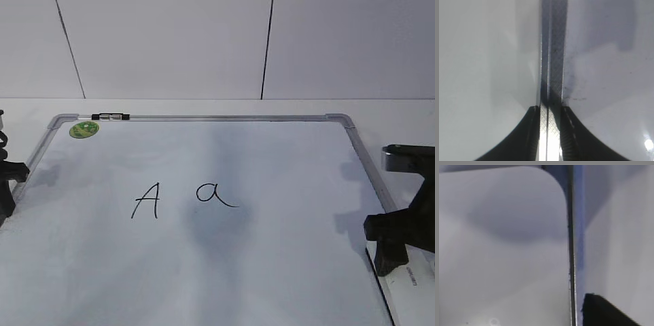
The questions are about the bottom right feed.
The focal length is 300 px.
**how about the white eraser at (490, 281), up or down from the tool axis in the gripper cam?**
Up.

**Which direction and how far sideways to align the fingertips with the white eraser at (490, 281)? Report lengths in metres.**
Left: 0.003 m.

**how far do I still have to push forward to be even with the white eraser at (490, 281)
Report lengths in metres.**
Approximately 0.007 m.

